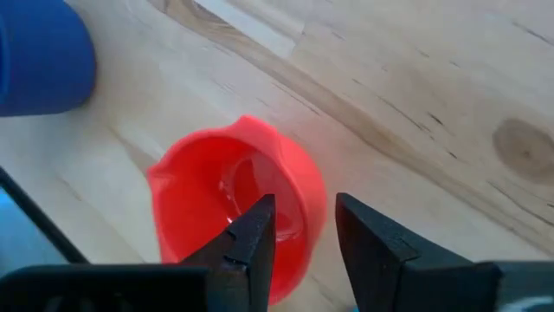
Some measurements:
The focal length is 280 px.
Input: Would moving the red measuring cup at (x=231, y=164) leftward in the camera view bring it horizontally closer to the dark blue cup at (x=47, y=50)?
Output: Yes
Input: Is the strip of image to the left of the dark blue cup at (x=47, y=50) narrower than the strip to its right?
Output: Yes
Input: A graduated filter darkens the photo progressively toward its bottom edge. Which of the red measuring cup at (x=231, y=164) or the dark blue cup at (x=47, y=50) gets darkened more?
Output: The red measuring cup
